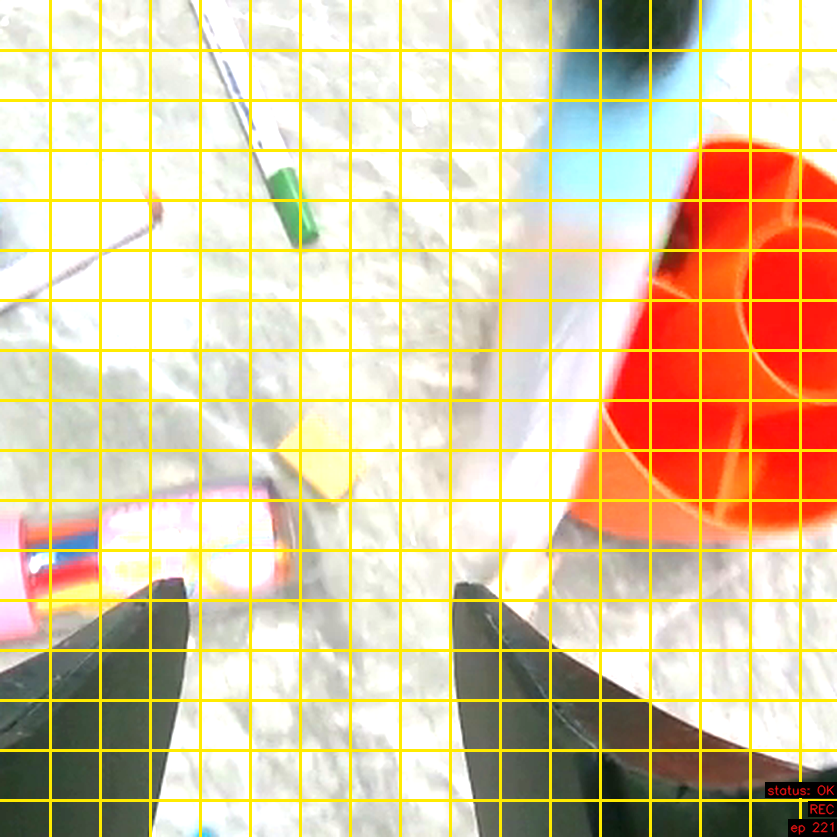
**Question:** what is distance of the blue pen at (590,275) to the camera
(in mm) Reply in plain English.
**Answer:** 139 millimetres, roughly.

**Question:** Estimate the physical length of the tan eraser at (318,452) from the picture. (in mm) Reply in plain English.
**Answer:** That's around 32 millimetres.

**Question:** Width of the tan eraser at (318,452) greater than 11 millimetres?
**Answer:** yes

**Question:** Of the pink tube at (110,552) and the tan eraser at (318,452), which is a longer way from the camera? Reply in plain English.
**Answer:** The tan eraser is the more distant one.

